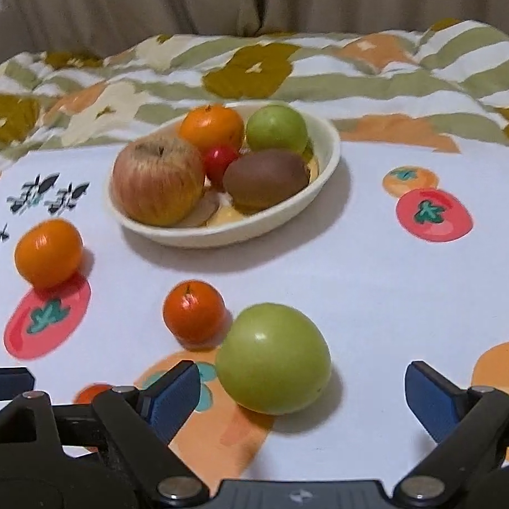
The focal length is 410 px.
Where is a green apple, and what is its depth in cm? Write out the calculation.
Location: (272, 365)
Opposite edges: (226, 336), (326, 387)
Apparent size = √((326 − 226)² + (387 − 336)²) = 112 px
Real size ≈ 5.3 cm
Depth = focal length × real size / apparent size = 410 × 5.3 / 112 = 19.4 cm
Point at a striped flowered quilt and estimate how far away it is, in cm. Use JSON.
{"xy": [349, 68], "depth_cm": 83.1}
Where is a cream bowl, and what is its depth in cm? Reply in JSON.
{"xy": [327, 168], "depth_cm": 29.4}
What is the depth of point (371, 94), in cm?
77.5
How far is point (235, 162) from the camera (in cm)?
30.4
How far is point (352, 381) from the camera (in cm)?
21.8
